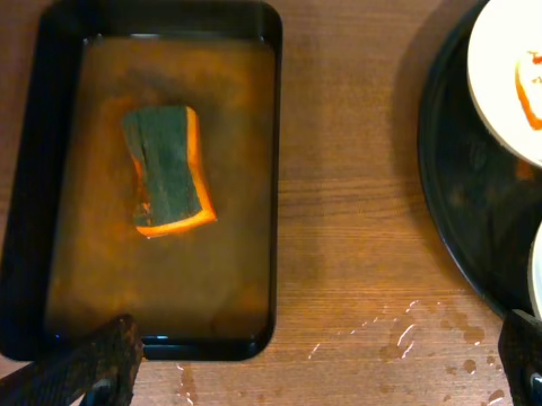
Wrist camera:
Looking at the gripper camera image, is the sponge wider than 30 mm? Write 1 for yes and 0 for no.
1

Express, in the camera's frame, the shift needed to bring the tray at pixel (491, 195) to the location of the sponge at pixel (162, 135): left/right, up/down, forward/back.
Left: 262 mm / up: 44 mm / back: 31 mm.

